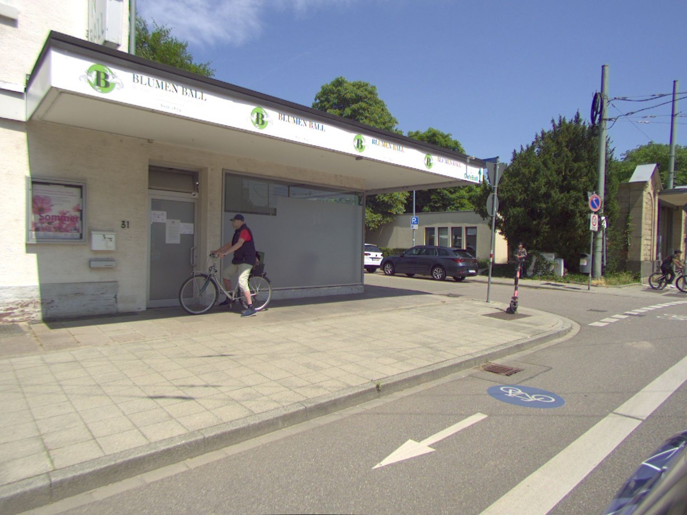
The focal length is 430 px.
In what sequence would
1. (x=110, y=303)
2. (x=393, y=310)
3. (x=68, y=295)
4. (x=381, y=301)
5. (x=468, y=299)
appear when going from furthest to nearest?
(x=468, y=299) > (x=381, y=301) > (x=393, y=310) > (x=110, y=303) > (x=68, y=295)

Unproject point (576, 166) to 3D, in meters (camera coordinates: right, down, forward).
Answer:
(9.90, -3.74, 18.97)

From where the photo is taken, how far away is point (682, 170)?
96.1 ft

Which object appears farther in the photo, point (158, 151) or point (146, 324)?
point (158, 151)

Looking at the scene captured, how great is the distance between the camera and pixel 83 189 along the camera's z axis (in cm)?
671

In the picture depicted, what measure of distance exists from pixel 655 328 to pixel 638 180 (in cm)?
1413

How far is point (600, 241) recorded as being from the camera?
18.7 meters

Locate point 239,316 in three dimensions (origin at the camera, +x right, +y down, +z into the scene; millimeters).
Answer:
(-1874, 1025, 7559)

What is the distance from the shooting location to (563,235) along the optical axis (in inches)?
801

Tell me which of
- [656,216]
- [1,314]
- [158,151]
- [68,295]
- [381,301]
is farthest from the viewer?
[656,216]

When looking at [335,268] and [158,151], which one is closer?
[158,151]

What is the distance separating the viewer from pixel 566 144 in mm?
19509

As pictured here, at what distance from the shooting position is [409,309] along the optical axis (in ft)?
31.1

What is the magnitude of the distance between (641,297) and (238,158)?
43.3 feet

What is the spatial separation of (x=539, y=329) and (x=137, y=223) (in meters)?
7.45

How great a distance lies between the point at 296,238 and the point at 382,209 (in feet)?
70.7

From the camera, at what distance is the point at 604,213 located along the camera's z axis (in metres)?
18.3

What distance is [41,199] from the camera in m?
6.39

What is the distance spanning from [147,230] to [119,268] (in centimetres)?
90

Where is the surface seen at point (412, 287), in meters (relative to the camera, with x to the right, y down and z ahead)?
(2.30, 0.97, 14.49)

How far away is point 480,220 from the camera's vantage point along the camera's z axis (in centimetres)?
2654

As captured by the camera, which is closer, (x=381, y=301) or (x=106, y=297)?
(x=106, y=297)

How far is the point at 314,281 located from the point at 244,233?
3092 mm
